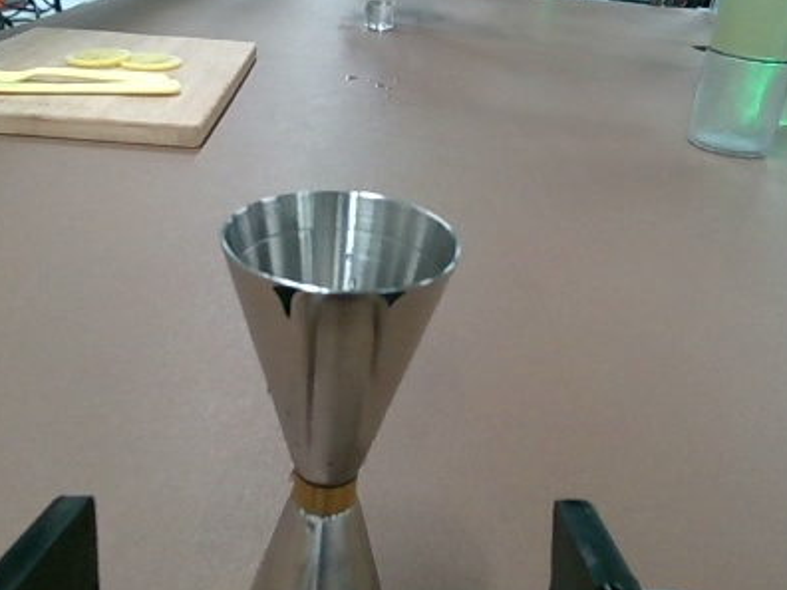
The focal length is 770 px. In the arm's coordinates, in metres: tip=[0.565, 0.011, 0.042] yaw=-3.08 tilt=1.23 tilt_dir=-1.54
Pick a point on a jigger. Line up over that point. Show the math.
Jigger: pixel (334, 416)
Where the gripper would land: (328, 513)
Offset right in the picture ≈ 0.000 m
Offset up in the picture ≈ 0.001 m
Picture right, in the arm's axes = (cos(yaw), sin(yaw)) = (cos(-3.08), sin(-3.08)) = (-0.998, -0.062)
Picture up, in the arm's axes = (-sin(yaw), cos(yaw)) = (0.062, -0.998)
Move = offset right * picture right + offset up * picture up = 0.000 * (-0.998, -0.062) + 0.001 * (0.062, -0.998) = (0.000, -0.001) m
Target = tip + move = (0.565, 0.011) + (0.000, -0.001) = (0.565, 0.010) m
Distance to move = sqrt(0.000^2 + (-0.001)^2) = 0.001 m
Lined up to begin with (within 0.02 m)? 0.001 < 0.02, so yes
